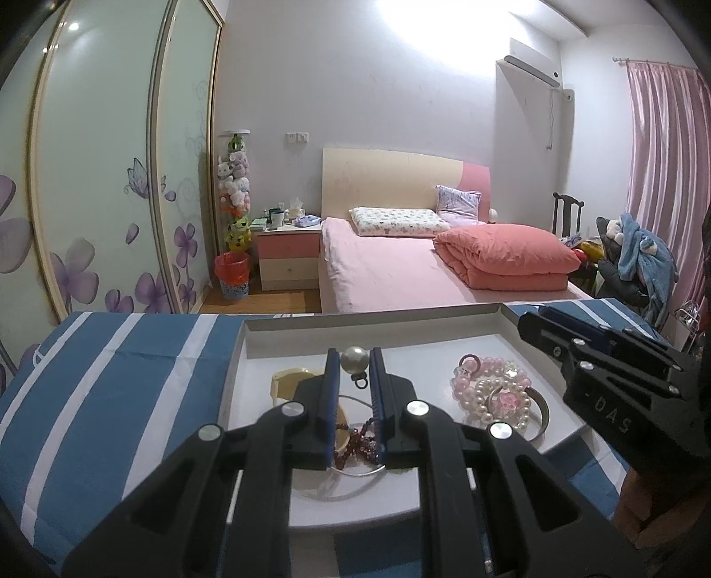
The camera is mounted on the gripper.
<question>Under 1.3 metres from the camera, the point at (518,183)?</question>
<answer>nope</answer>
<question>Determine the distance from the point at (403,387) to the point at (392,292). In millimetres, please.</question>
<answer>About 1021 millimetres, straight-line.</answer>
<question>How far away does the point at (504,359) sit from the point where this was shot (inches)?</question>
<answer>10.8 inches, roughly.</answer>
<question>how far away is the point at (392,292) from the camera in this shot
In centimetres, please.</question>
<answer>Estimated at 110.2 centimetres.</answer>
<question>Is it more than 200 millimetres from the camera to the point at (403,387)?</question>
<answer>nope</answer>
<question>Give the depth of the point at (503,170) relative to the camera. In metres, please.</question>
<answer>The camera is 2.139 metres from the point at (503,170).</answer>
